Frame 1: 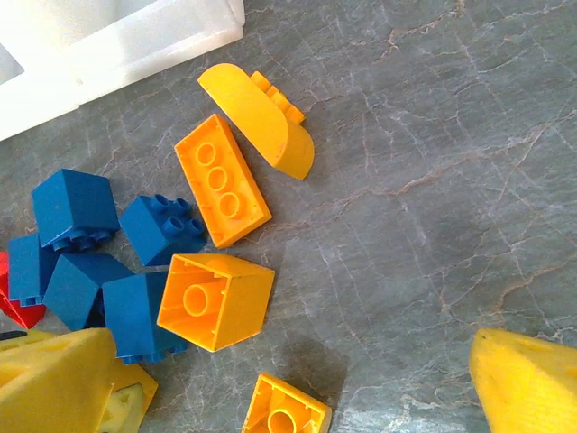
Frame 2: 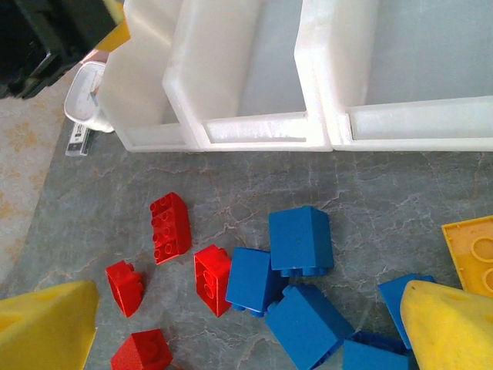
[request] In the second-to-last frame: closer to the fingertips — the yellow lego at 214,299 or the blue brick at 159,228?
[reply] yellow lego
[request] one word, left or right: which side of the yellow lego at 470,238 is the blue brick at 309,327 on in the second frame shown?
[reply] left
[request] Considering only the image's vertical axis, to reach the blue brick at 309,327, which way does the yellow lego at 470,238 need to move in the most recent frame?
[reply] down
